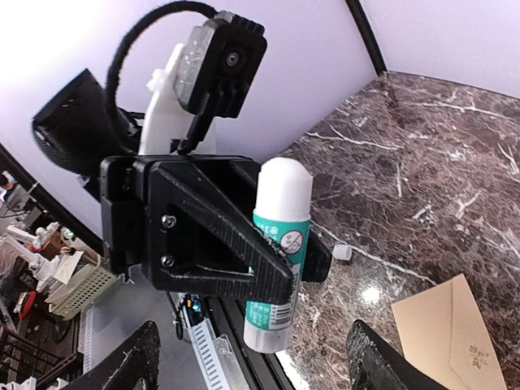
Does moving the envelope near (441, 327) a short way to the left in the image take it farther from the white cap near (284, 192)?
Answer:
no
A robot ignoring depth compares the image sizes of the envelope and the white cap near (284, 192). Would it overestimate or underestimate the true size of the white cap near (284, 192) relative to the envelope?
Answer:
overestimate
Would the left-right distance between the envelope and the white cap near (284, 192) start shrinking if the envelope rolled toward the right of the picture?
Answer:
no
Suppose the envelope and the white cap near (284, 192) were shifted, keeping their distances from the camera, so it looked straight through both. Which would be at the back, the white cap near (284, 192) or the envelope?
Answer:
the envelope
